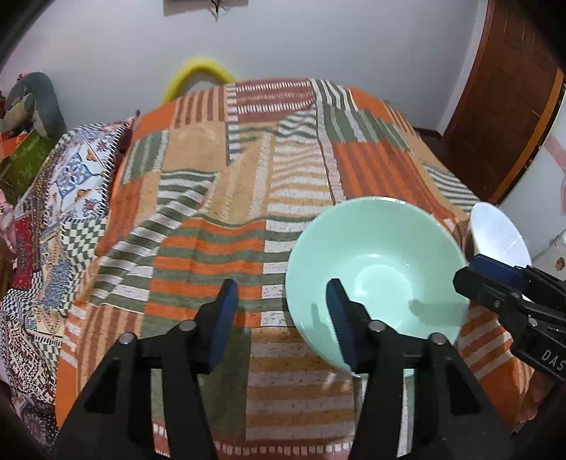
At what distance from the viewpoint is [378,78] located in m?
1.124

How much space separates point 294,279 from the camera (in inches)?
5.86

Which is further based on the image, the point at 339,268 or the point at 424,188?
the point at 424,188

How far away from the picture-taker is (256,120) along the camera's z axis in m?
0.395

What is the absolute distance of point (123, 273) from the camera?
0.191m

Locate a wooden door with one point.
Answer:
[502, 106]

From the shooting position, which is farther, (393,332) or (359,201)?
(359,201)

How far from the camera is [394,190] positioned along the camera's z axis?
10.04 inches

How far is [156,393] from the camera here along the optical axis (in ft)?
0.388

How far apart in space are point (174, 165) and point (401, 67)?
5.329 ft

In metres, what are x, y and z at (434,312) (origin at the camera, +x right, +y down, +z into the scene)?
(0.122, 0.068, 0.136)

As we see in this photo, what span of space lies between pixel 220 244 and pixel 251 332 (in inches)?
3.70

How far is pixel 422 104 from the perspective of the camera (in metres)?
1.365

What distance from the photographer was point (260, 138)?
331 mm

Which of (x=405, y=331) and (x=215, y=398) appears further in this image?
(x=405, y=331)

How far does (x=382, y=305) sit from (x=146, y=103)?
1.329 meters

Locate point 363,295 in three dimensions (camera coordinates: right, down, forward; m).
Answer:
(0.069, 0.058, 0.175)

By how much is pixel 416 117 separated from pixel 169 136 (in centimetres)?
198.3
